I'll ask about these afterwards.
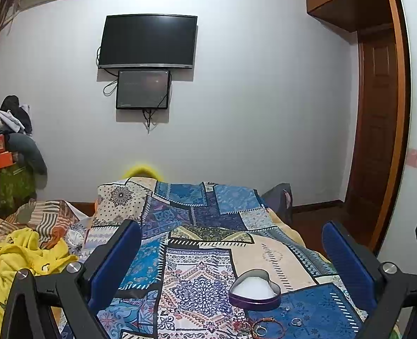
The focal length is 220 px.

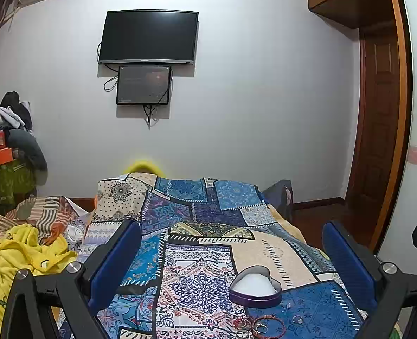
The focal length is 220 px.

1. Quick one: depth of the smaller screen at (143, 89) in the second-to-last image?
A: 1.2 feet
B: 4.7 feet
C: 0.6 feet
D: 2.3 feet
B
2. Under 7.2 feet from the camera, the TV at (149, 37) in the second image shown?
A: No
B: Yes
B
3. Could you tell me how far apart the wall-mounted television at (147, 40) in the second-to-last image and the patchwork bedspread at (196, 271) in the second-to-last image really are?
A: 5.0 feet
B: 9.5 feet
A
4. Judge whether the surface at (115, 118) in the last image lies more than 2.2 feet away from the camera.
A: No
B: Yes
B
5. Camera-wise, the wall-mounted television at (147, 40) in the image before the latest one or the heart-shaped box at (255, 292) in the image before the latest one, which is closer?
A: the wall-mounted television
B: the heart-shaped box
B
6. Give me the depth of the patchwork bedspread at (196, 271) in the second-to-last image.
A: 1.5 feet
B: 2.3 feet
A
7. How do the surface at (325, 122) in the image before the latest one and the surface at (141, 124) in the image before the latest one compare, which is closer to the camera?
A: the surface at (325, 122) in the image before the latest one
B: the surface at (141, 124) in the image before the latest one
B
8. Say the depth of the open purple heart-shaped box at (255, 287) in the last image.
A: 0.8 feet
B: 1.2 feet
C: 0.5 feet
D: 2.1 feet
B
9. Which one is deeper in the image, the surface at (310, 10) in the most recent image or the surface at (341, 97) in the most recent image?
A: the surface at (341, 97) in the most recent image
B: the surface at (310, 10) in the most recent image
A
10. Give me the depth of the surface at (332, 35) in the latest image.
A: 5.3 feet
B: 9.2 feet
A
